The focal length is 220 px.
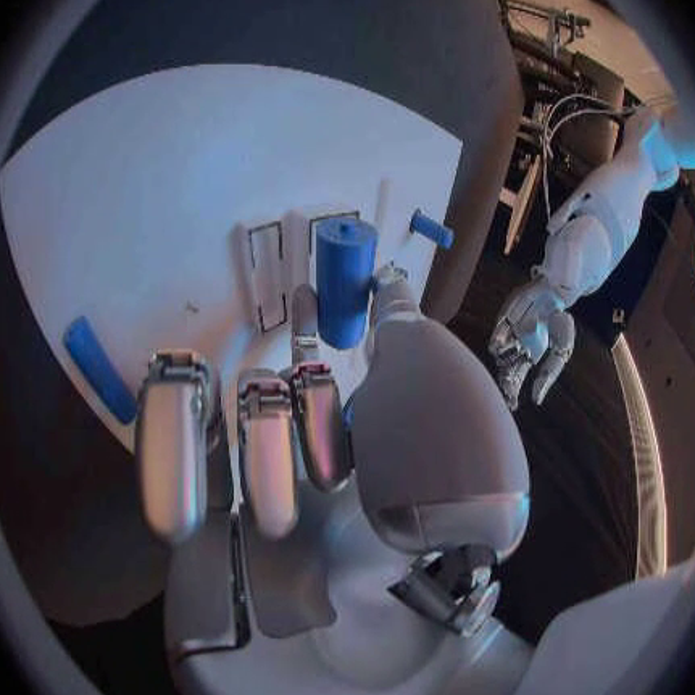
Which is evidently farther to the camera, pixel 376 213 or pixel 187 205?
pixel 376 213

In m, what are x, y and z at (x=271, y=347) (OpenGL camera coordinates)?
(-0.058, 0.000, -0.160)

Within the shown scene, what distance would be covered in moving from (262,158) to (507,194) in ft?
5.096

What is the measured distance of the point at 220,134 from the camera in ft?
0.238

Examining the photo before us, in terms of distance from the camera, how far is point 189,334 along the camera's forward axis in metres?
0.108

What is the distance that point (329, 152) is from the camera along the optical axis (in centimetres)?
11.6

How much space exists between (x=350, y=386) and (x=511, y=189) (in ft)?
5.026

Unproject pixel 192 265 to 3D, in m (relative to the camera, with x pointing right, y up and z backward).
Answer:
(-0.081, 0.034, -0.093)

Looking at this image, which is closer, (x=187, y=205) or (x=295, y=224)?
(x=187, y=205)

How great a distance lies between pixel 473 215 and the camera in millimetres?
365

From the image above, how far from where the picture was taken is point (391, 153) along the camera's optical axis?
14.8 centimetres

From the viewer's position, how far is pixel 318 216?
0.378ft

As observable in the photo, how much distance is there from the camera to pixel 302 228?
0.377 feet

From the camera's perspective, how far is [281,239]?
0.112 metres

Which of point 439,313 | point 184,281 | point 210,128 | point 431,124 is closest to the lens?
point 210,128

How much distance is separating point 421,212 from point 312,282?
0.511ft

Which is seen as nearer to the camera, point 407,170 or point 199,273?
point 199,273

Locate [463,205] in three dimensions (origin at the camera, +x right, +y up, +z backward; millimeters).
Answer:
(196, 192, -306)

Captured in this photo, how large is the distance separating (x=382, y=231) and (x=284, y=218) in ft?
0.310

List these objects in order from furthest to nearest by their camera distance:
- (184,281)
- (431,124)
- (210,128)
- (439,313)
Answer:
(439,313) > (431,124) > (184,281) > (210,128)

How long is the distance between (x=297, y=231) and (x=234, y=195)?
0.038 metres

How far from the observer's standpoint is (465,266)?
0.492 metres

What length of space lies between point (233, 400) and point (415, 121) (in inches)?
9.57
